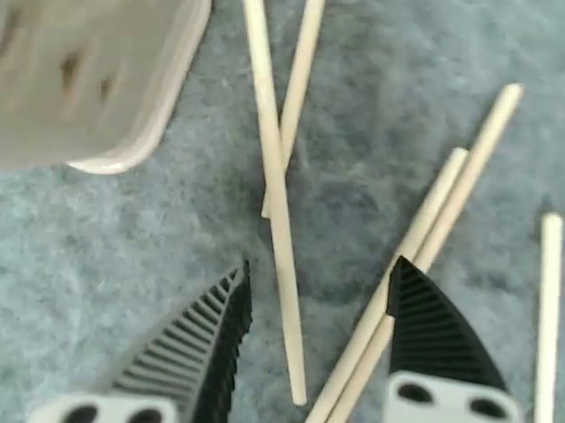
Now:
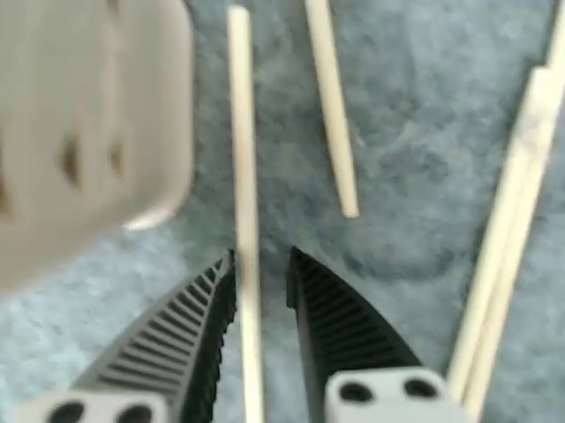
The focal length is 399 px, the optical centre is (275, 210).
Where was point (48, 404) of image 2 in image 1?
on the gripper
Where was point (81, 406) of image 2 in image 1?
on the gripper
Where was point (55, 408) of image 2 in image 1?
on the gripper
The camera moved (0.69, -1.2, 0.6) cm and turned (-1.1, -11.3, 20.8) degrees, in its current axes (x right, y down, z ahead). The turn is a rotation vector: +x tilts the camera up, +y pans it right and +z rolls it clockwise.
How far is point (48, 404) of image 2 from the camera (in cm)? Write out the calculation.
Same point in image 1: it moves with the camera, so can't triangulate
Depth ≈ 7.2 cm
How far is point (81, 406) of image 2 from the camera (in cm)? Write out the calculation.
Same point in image 1: it moves with the camera, so can't triangulate
Depth ≈ 7.2 cm
